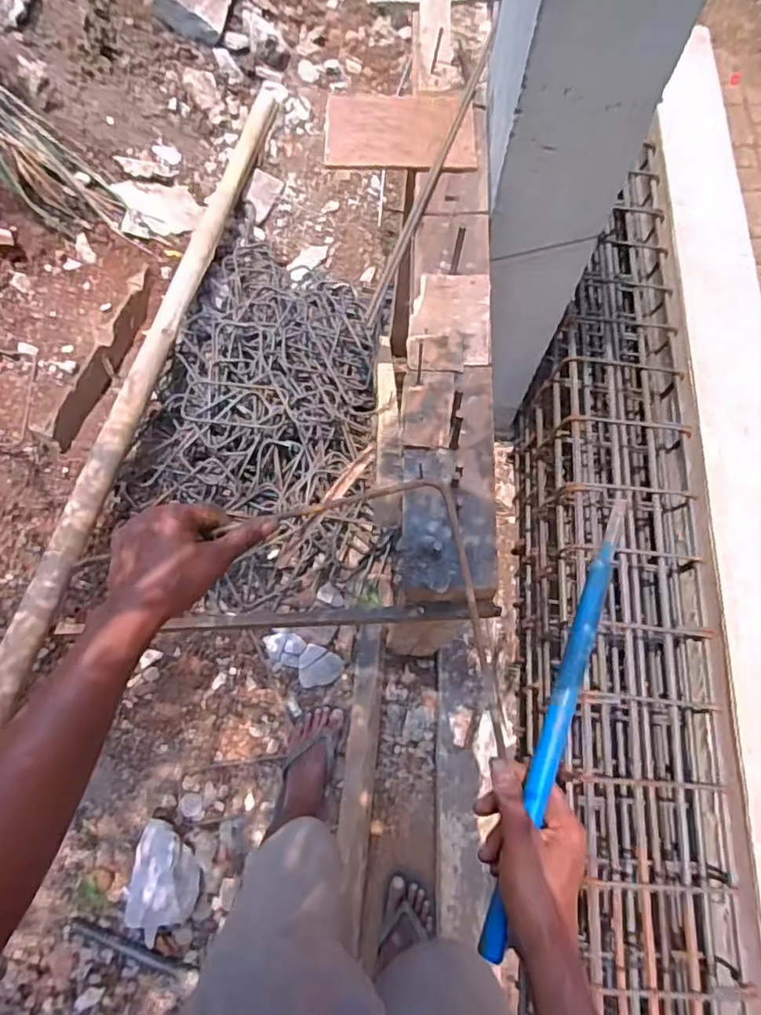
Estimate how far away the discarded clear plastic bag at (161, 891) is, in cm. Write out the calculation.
Edges: (173, 829), (147, 947)
Actual size ≈ 24.1 cm
Size in pixels = √((173 - 147)² + (947 - 829)²) = 121 px
Focal length ≈ 580 px
Depth = focal length × actual size / size in pixels = 580 × 24.1 / 121 = 115.5 cm
